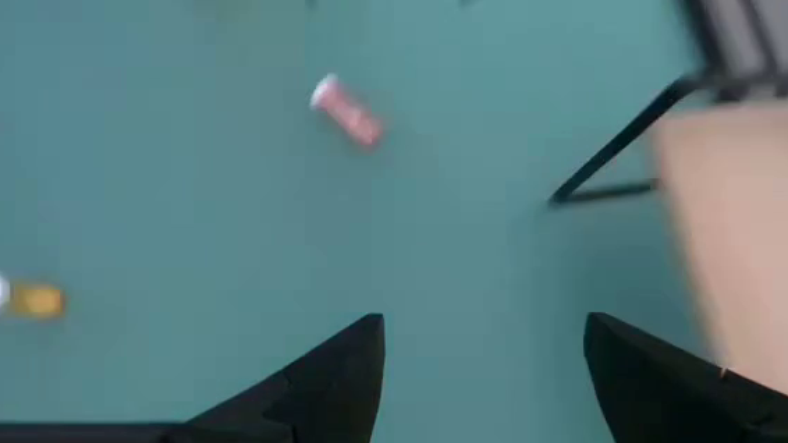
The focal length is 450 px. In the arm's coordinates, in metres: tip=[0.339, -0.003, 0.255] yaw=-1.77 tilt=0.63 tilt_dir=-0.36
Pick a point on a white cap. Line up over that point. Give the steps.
White cap: at (0, 284)
Going straight down, the gripper lands at: (416, 360)
Offset right in the picture: about -0.258 m
Offset up in the picture: about 0.040 m
Picture right, in the arm's axes = (cos(yaw), sin(yaw)) = (cos(-1.77), sin(-1.77)) = (-0.198, -0.980)
Picture up, in the arm's axes = (-sin(yaw), cos(yaw)) = (0.980, -0.198)
Move = offset right * picture right + offset up * picture up = -0.258 * (-0.198, -0.980) + 0.040 * (0.980, -0.198) = (0.090, 0.245) m
Goal = tip + move = (0.339, -0.003) + (0.090, 0.245) = (0.429, 0.242) m
Length of the move = sqrt(0.090^2 + 0.245^2) = 0.261 m
Lined up already (within 0.02 m)? 0.261 >= 0.02, so no
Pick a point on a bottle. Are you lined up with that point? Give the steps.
Bottle: at (22, 300)
Going straight down, the gripper lands at: (416, 360)
Offset right in the picture: about -0.266 m
Offset up in the picture: about 0.035 m
Picture right, in the arm's axes = (cos(yaw), sin(yaw)) = (cos(-1.77), sin(-1.77)) = (-0.198, -0.980)
Picture up, in the arm's axes = (-sin(yaw), cos(yaw)) = (0.980, -0.198)
Move = offset right * picture right + offset up * picture up = -0.266 * (-0.198, -0.980) + 0.035 * (0.980, -0.198) = (0.087, 0.254) m
Goal = tip + move = (0.339, -0.003) + (0.087, 0.254) = (0.426, 0.251) m
Length of the move = sqrt(0.087^2 + 0.254^2) = 0.268 m
Lined up (within 0.02 m)? 0.268 >= 0.02, so no
